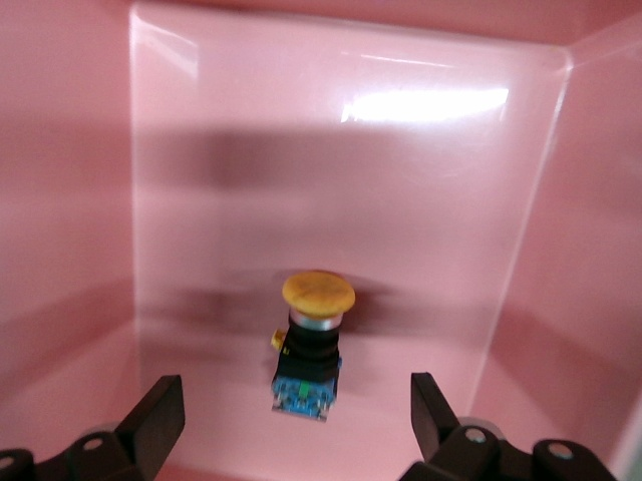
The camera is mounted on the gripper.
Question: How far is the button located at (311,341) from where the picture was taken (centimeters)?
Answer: It's roughly 20.3 cm from the lens.

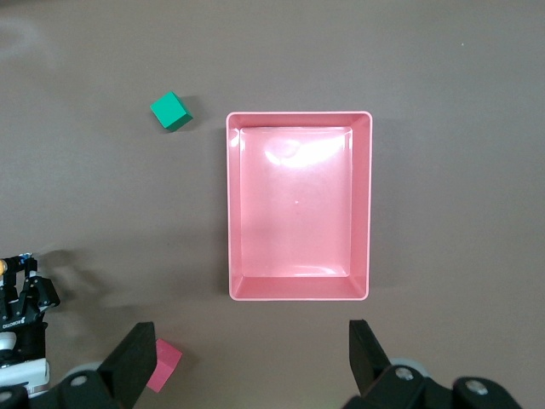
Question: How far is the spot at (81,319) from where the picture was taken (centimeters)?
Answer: It's roughly 68.5 cm from the lens.

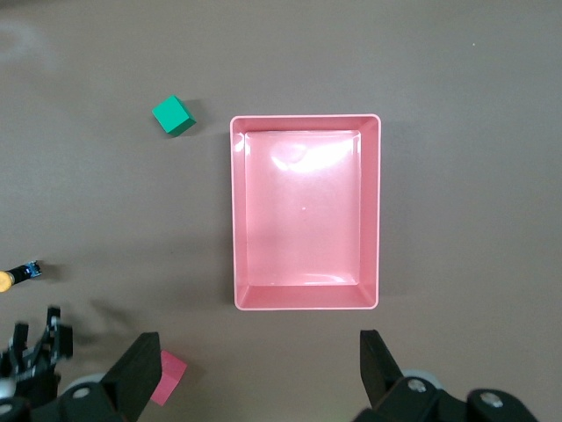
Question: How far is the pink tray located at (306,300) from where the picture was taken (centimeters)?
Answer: It's roughly 59.8 cm from the lens.

